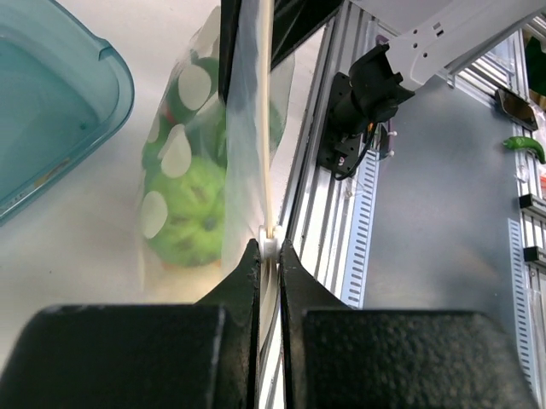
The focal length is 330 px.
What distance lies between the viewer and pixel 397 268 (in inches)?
20.49

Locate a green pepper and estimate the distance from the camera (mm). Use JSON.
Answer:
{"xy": [192, 226], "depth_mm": 215}

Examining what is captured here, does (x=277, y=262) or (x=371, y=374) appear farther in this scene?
(x=277, y=262)

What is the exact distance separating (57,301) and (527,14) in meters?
0.580

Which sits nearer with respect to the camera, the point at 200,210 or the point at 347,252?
the point at 200,210

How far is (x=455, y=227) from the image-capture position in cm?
60.7

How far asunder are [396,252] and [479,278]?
0.192 m

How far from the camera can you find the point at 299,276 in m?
0.102

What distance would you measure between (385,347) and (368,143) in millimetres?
554

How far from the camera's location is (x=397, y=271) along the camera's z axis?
520 mm

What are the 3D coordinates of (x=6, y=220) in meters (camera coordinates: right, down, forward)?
(-0.264, 0.013, 0.323)

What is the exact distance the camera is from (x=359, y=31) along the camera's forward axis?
2.180 feet

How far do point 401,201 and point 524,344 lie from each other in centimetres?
34.2

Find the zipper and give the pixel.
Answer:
(267, 129)

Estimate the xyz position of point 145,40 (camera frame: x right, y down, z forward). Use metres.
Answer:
(-0.182, -0.233, 0.461)

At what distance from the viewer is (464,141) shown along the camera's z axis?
701mm

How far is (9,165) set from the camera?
13.65 inches

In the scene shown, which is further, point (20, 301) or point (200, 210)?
point (20, 301)

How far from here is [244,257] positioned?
121mm
